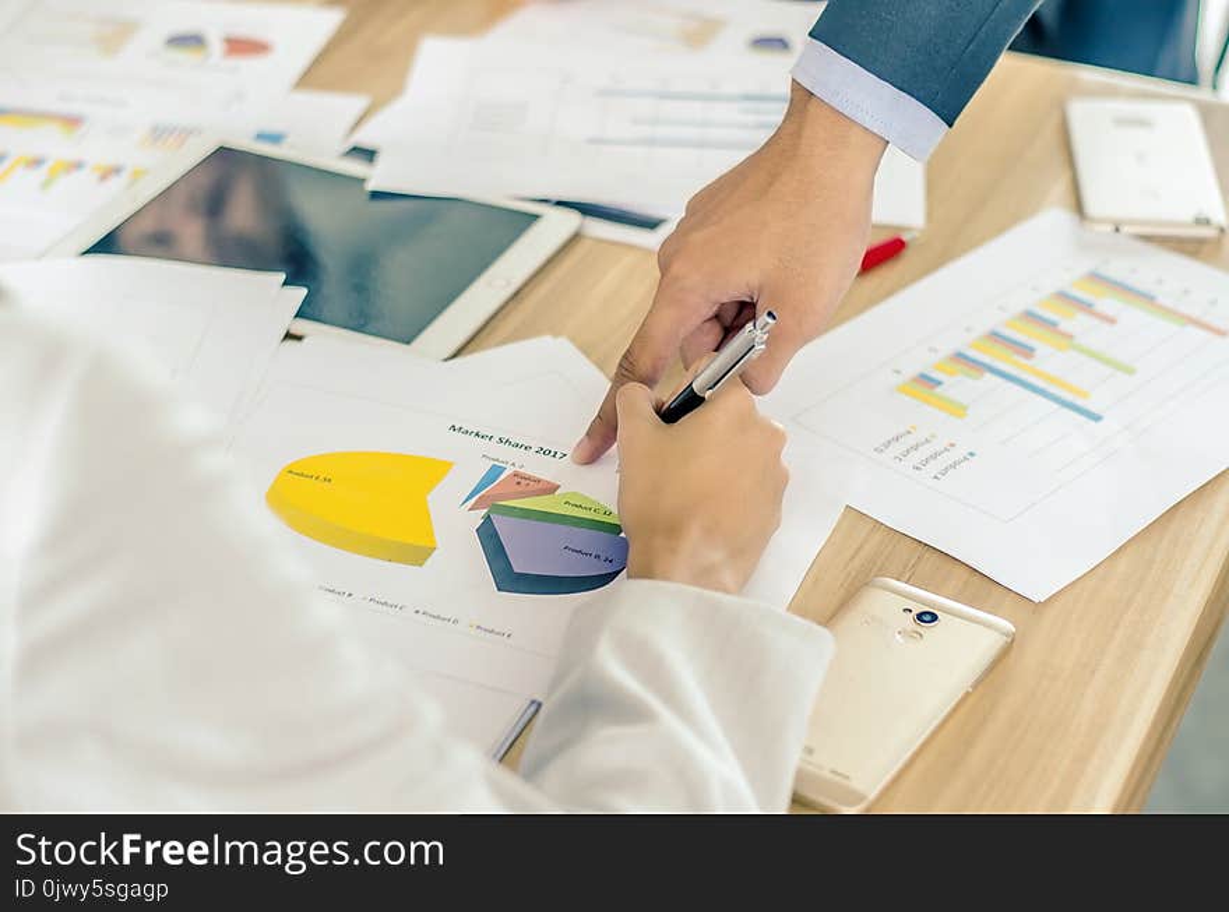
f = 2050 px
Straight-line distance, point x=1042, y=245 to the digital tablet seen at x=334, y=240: 14.5 inches.
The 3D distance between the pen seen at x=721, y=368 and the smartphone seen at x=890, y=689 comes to 6.4 inches.
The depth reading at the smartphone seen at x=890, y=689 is 32.4 inches.
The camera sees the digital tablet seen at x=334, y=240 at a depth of 42.2 inches.
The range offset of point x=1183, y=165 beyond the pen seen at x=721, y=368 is 8.9 inches.
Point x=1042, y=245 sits 41.8 inches from the camera.
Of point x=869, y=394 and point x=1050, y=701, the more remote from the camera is point x=869, y=394.
